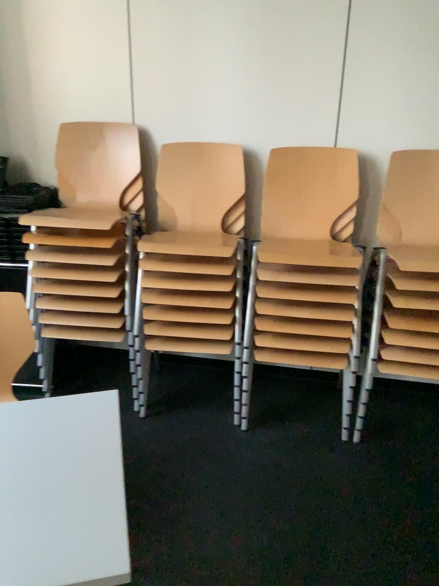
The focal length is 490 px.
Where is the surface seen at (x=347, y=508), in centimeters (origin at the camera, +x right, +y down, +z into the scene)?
(52, 88, 194)

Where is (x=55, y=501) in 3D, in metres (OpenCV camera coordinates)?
(-0.35, 0.45, 1.03)

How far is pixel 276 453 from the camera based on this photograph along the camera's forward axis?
2.24 metres

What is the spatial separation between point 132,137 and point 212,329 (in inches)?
41.4

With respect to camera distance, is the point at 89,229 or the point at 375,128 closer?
the point at 89,229

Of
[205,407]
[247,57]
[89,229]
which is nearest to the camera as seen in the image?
[89,229]

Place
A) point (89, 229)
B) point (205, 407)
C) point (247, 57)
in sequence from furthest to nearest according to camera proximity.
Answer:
1. point (205, 407)
2. point (247, 57)
3. point (89, 229)

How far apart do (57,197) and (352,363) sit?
170 cm

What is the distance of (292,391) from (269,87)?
5.21 ft

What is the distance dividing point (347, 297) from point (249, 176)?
808 millimetres

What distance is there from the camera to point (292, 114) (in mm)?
2307

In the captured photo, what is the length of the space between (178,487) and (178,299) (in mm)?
789

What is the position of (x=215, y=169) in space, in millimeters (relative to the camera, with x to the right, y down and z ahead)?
(-18, -572, 2373)

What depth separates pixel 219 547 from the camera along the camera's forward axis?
1.76 metres

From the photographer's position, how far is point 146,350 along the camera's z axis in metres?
2.35

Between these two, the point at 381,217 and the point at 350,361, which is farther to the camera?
the point at 381,217

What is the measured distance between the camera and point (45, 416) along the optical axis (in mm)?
1296

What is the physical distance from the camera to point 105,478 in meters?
1.08

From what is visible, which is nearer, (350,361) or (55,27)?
(350,361)

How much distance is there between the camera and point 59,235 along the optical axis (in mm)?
2137

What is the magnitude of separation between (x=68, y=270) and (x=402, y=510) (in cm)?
177

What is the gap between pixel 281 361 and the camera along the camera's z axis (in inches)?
84.4

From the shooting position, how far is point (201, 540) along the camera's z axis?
1789mm
